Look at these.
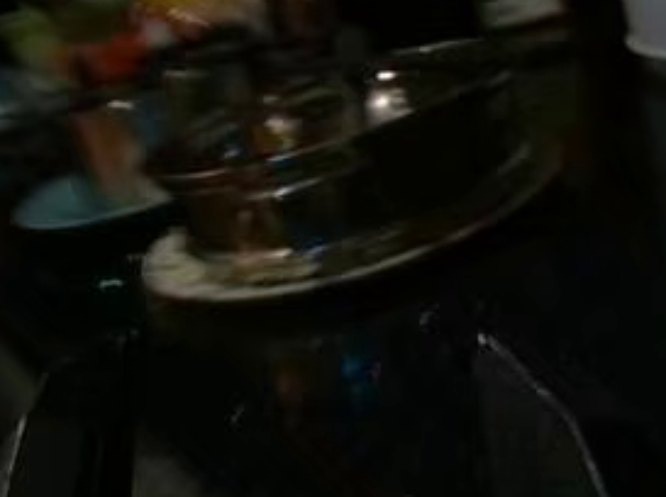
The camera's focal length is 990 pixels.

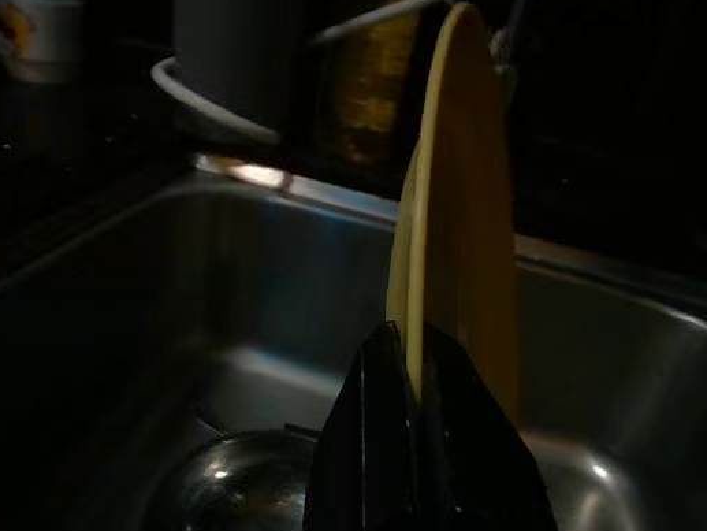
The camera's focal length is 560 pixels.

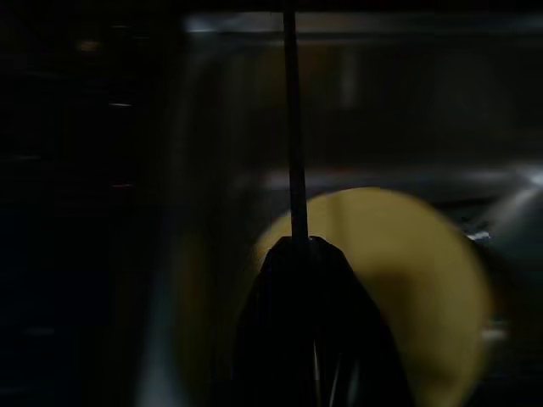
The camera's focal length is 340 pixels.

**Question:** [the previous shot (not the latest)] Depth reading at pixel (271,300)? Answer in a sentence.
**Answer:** I'd say 0.501 meters.

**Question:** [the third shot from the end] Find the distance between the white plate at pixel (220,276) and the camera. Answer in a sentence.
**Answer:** Its depth is about 0.428 meters.

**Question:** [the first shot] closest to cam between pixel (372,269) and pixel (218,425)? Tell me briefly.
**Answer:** Closer: pixel (218,425)

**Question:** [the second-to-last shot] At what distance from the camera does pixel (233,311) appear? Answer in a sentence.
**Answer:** It's roughly 0.504 meters from the lens.

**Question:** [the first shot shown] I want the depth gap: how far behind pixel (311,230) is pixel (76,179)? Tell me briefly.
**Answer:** Looks like 0.227 meters.

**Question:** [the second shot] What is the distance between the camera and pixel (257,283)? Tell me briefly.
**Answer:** Estimated at 0.494 meters.

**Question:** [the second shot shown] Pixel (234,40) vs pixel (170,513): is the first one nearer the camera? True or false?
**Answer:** False

